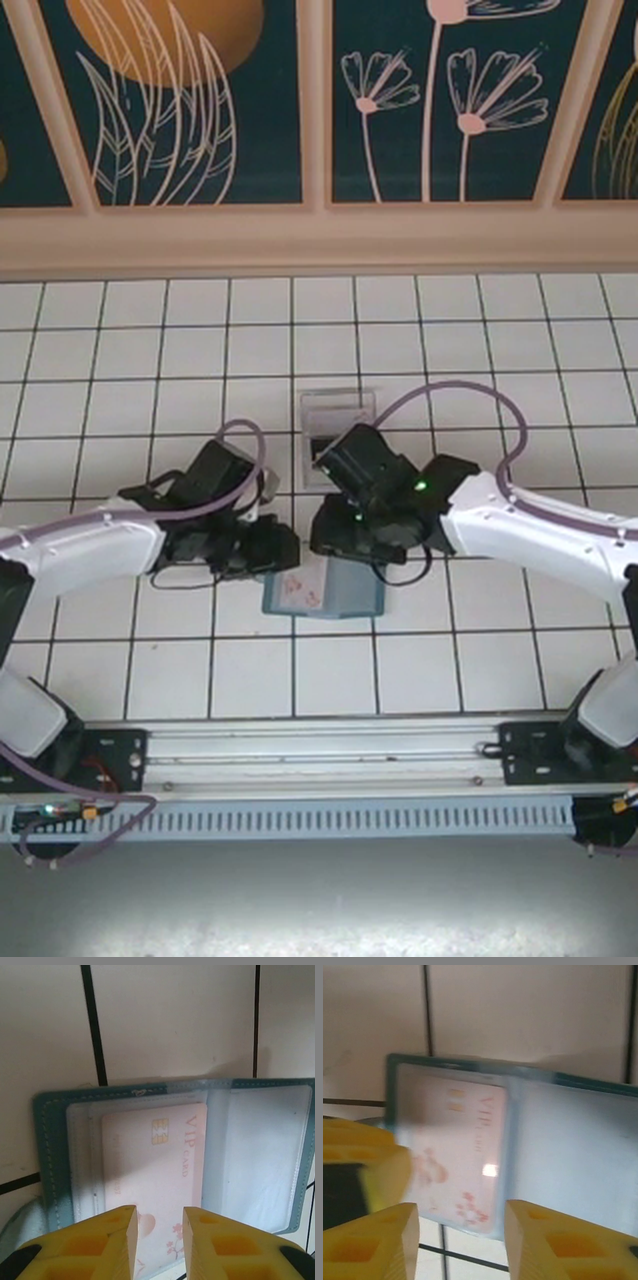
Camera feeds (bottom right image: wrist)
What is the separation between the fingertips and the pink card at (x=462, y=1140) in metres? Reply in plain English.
It's 0.076 m.
